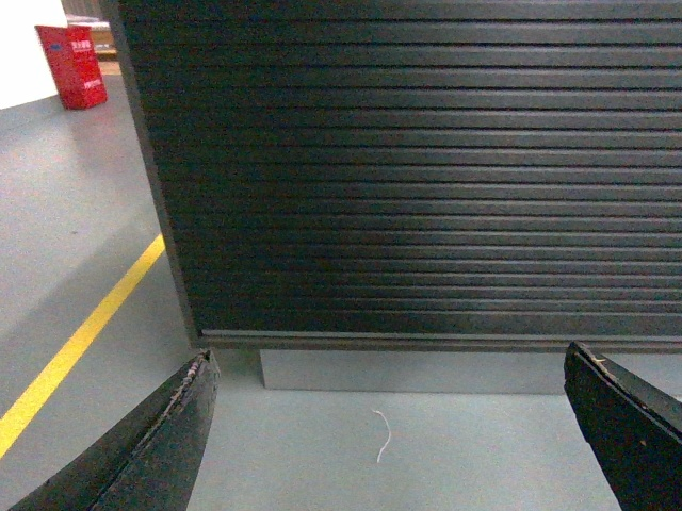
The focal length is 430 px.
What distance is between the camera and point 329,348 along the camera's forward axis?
695 mm

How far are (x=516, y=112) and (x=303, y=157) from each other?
263 mm

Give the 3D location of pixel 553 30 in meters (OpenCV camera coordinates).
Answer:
(0.222, -0.256, 0.466)

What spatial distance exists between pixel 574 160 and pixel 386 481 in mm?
538

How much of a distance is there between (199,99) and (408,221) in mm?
304

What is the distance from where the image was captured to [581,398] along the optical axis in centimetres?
9.3

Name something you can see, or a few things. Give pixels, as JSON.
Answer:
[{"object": "thread", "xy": [387, 434]}, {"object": "red bin", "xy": [74, 66]}]

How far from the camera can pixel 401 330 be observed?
67.6 centimetres

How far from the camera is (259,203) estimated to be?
579mm

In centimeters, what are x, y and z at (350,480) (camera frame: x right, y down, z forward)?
(-0.1, 33.8, 66.6)

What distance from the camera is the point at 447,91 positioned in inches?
19.65

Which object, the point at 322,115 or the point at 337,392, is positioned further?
the point at 337,392

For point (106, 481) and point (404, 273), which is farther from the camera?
point (404, 273)

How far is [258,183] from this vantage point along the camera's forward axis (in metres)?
0.561

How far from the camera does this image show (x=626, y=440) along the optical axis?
80 millimetres

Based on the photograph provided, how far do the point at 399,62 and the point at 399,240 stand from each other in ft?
0.741

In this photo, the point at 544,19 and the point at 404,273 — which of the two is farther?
the point at 404,273

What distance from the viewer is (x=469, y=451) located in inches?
27.76
